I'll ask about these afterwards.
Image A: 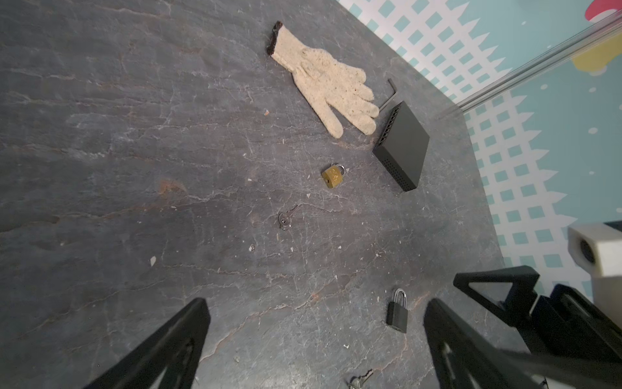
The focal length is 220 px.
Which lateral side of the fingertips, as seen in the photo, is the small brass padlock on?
right
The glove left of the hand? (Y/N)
N
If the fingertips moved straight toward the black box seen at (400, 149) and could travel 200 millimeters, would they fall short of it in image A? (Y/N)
Y
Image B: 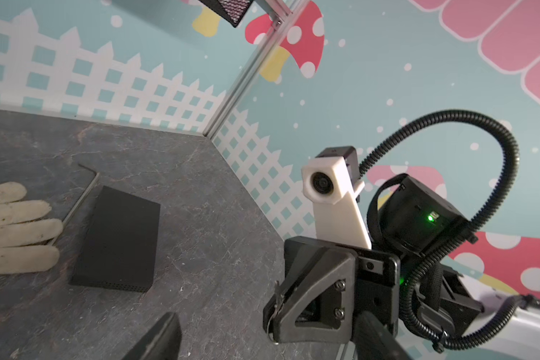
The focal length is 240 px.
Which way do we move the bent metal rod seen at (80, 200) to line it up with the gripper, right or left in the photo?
right
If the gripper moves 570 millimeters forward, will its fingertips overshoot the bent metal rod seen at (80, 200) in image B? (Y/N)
Y
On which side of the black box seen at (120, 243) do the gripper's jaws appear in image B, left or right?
right
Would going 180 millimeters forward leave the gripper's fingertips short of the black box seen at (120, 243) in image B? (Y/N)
Y
